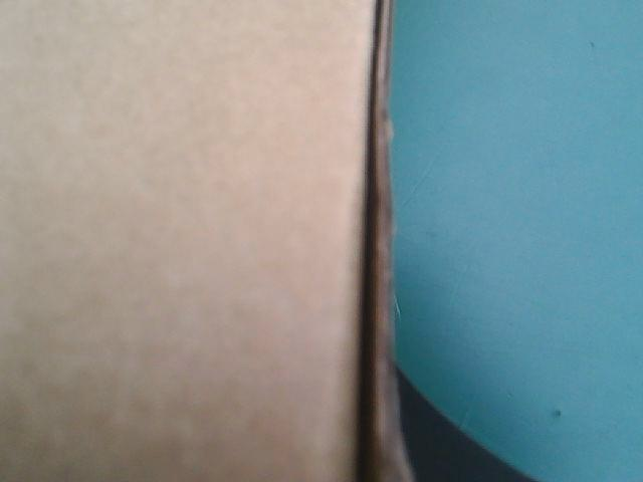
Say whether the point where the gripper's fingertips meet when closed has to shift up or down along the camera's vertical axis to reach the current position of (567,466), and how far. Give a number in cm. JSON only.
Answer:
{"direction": "down", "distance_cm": 6.2}

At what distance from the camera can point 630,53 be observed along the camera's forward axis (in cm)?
22.1

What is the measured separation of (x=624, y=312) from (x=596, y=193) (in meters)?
0.050

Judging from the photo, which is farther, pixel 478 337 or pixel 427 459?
pixel 478 337

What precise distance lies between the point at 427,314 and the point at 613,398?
7.4 cm

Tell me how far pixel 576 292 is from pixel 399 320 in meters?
0.072

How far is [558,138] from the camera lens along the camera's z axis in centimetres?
22.0

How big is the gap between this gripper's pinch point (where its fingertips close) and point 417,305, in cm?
10.1

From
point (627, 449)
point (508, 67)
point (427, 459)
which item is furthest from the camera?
point (508, 67)

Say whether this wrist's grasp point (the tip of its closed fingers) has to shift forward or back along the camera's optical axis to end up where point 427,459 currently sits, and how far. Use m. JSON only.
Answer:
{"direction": "back", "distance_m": 0.058}

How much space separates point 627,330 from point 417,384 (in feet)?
0.275

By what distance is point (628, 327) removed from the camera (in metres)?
0.195

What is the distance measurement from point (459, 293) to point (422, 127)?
3.13 inches

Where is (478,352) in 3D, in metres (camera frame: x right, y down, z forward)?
(0.065, 0.055, 0.204)

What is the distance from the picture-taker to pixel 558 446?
19.1cm

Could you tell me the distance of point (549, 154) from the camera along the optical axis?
219mm

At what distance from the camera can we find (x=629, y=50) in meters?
0.221

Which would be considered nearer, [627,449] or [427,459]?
[427,459]

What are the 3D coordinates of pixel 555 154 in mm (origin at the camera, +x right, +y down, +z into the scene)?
(102, -28, 218)

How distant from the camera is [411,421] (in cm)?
7.6

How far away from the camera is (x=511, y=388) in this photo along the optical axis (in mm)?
199

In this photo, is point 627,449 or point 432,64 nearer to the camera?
point 627,449

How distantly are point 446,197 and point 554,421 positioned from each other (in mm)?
99

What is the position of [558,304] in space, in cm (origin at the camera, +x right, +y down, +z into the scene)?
(9.6, 3.5, 20.3)

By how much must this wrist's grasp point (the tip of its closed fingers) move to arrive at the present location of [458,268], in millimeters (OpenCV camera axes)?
(58, -10, 92)

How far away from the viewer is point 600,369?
194mm

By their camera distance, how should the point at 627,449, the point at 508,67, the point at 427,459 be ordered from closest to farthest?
the point at 427,459, the point at 627,449, the point at 508,67
